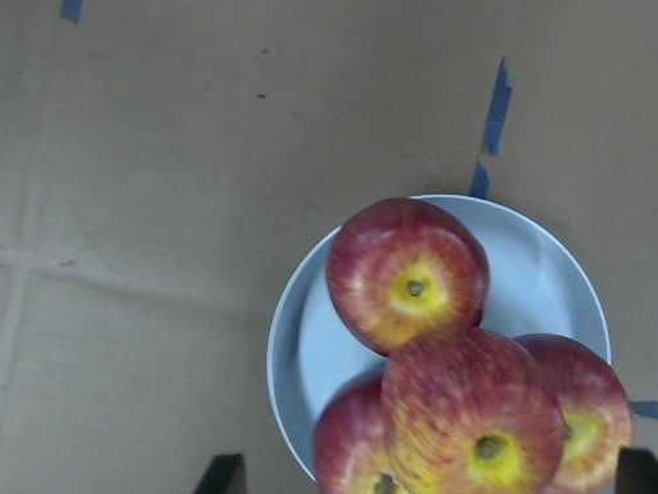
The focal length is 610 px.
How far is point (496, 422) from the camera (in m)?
0.229
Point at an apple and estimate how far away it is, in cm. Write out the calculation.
Pixel: (478, 424)
Endpoints: (385, 447), (558, 398)
Apparent size = √((558 − 385)² + (447 − 398)²) = 180 px
Actual size ≈ 7.3 cm
Distance = focal length × actual size ÷ apparent size = 610 × 7.3 ÷ 180 = 24.7 cm
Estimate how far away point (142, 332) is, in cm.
35.1
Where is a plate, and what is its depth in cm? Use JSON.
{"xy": [537, 276], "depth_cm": 34.0}
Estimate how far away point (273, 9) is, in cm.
34.5
